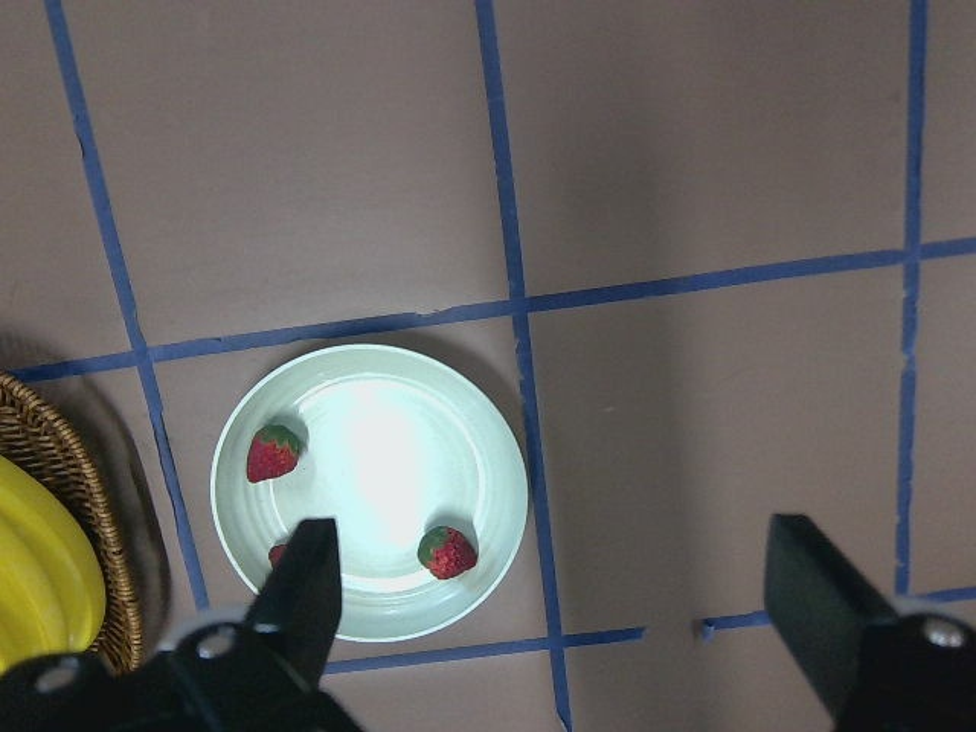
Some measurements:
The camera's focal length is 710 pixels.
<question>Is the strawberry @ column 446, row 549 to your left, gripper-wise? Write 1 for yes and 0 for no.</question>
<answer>1</answer>
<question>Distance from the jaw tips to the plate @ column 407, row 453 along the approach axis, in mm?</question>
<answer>Roughly 283 millimeters.</answer>
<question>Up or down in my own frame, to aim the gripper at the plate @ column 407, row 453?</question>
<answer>You'd move down.</answer>
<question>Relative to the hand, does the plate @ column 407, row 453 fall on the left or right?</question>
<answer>Looks like left.</answer>
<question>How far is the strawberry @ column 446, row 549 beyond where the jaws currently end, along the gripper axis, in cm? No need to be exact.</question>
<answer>Looks like 27 centimeters.</answer>
